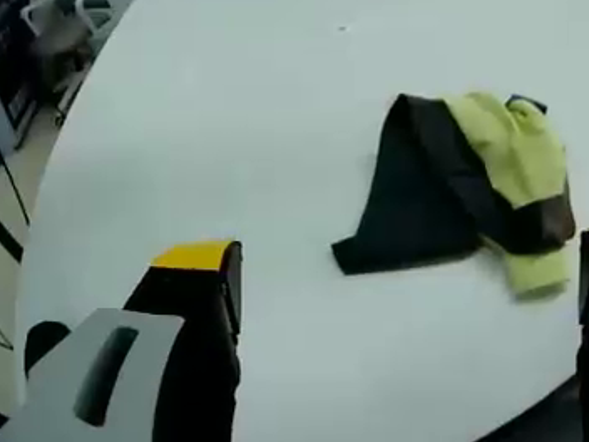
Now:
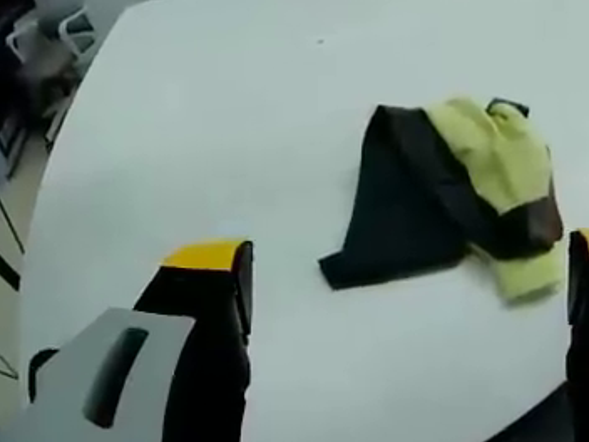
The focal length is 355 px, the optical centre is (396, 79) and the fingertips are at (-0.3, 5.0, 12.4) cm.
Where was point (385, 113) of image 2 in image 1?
[406, 101]
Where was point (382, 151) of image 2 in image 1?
[401, 139]
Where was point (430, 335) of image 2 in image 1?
[438, 325]
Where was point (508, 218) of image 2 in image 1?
[522, 212]
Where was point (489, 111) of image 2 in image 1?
[509, 106]
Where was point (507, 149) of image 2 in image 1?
[525, 145]
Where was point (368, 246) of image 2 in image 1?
[382, 233]
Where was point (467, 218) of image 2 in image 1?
[481, 210]
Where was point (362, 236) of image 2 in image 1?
[376, 223]
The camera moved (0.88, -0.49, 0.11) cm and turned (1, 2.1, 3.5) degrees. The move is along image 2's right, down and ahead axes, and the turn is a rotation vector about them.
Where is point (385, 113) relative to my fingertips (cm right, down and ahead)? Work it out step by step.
In image 1: (406, 101)
Lens distortion: too large to triangulate
Estimated depth ≈ 34.4 cm
Right of the camera = (x − centre x) × depth / focal length = (385 − 396) × 34.4 / 355 = -1.1 cm
Down from the camera = (y − centre y) × depth / focal length = (113 − 79) × 34.4 / 355 = 3.3 cm
Offset = (right, down, depth) − fingertips = (-1.1, 3.3, 34.4) − (-0.3, 5.0, 12.4) = (-0.8, -1.7, 22.0) cm
Between the fingers? no
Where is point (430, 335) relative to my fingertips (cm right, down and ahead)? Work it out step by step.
In image 1: (438, 325)
Lens distortion: too large to triangulate
Estimated depth ≈ 20.3 cm
Right of the camera ≈ 2.5 cm
Down from the camera ≈ 18.1 cm
Offset = (right, down, depth) − fingertips = (2.5, 18.1, 20.3) − (-0.3, 5.0, 12.4) = (2.8, 13.1, 7.9) cm
Between the fingers? no
